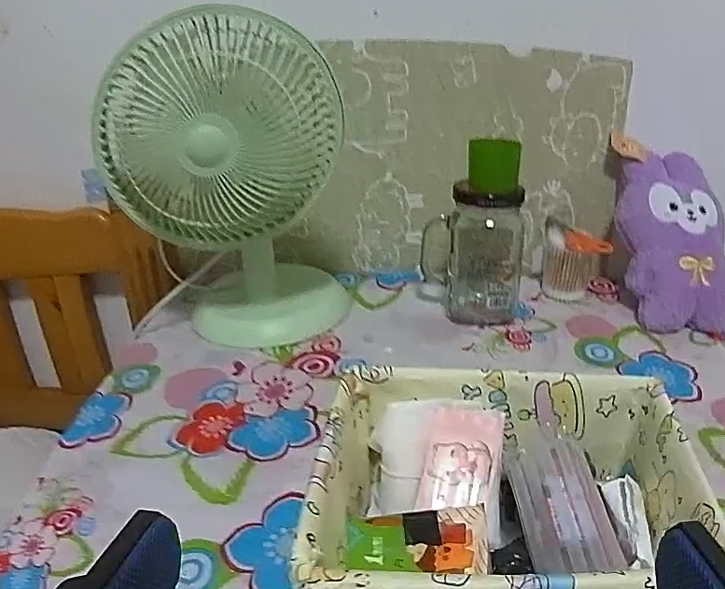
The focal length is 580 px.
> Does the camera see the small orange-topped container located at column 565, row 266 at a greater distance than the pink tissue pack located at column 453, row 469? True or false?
True
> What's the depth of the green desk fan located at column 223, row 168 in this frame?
44.4 centimeters
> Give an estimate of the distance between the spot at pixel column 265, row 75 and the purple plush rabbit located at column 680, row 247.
45.2 centimeters
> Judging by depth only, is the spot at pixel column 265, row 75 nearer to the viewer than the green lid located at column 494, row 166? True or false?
True
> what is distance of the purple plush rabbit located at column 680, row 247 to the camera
55.2 centimeters
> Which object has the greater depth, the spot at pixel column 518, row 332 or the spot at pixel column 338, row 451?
The spot at pixel column 518, row 332
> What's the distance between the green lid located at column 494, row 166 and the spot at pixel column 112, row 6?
49.6 centimeters
